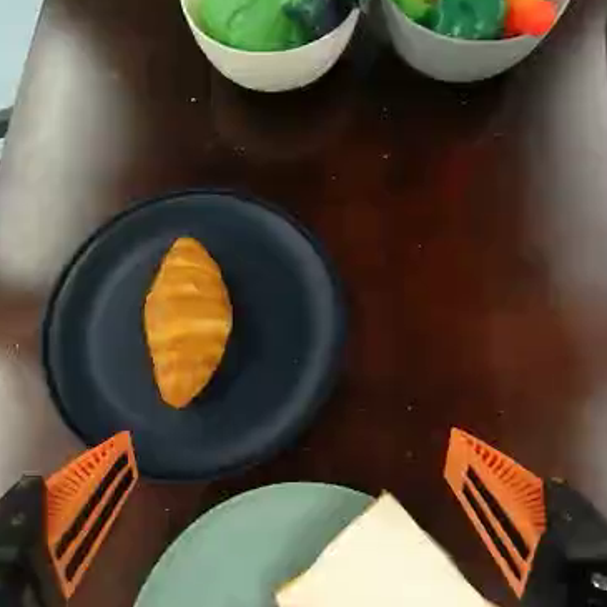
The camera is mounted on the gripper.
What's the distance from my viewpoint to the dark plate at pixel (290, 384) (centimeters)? Close to 32.6 centimeters.
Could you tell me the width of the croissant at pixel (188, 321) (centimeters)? I'd estimate 6.8 centimeters.
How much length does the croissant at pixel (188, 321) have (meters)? Probably 0.137 meters.
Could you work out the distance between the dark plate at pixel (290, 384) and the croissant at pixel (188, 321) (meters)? Straight line: 0.095 meters.
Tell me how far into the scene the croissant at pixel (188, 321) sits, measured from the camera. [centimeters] Somewhere near 30.1 centimeters.
